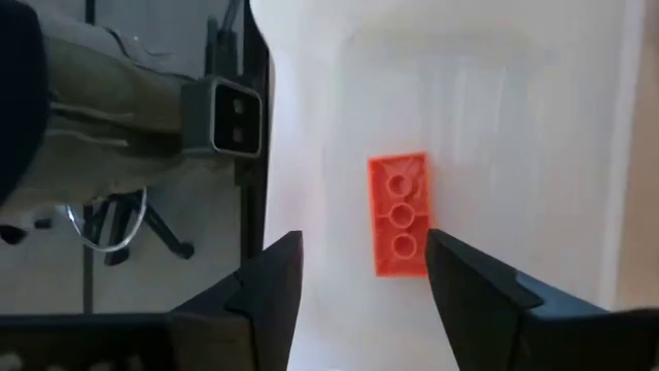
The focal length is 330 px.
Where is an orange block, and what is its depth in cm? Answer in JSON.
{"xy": [399, 175], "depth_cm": 16.4}
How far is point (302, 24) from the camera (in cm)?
17.2
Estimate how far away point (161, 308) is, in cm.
136.6
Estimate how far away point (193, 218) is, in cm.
129.5
